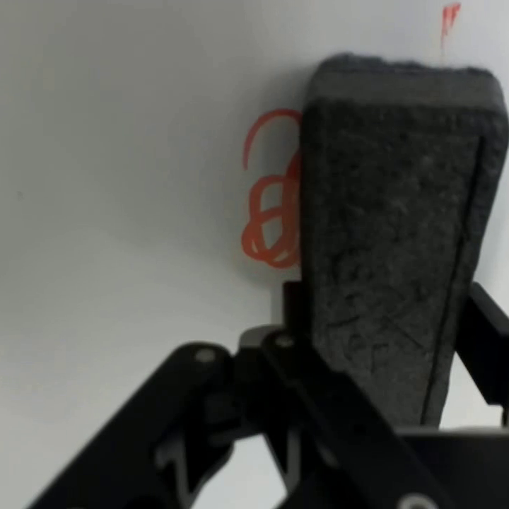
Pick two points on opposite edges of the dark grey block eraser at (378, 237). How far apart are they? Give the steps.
Real size ≈ 4.8 cm
Opposite edges: (300, 224), (479, 255)
Size in pixels = √((479 - 300)² + (255 - 224)²) = 182 px
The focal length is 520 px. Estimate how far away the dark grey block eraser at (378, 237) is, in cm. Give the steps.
Depth = focal length · real size / size in pixels = 520 · 4.8 / 182 = 13.7 cm
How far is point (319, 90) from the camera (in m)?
0.128
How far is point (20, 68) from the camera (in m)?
0.145
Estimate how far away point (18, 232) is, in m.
0.172
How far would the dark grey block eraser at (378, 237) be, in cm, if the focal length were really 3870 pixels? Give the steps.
Depth = focal length · real size / size in pixels = 3870 · 4.8 / 182 = 102.1 cm
